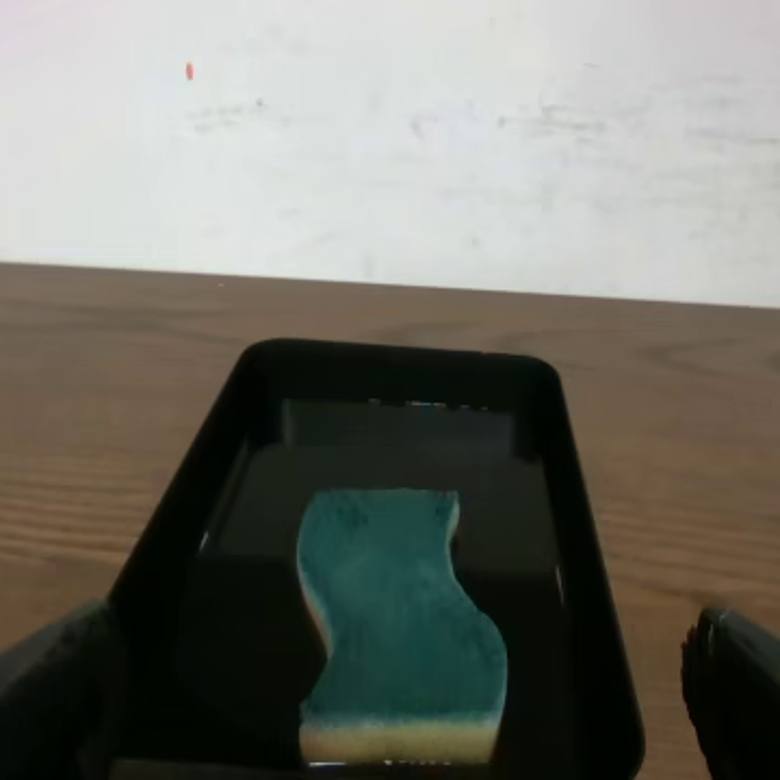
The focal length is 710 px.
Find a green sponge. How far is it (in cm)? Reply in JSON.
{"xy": [406, 703], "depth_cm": 24.0}
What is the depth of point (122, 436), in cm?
41.1
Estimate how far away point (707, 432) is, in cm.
43.9
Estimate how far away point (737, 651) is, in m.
0.082
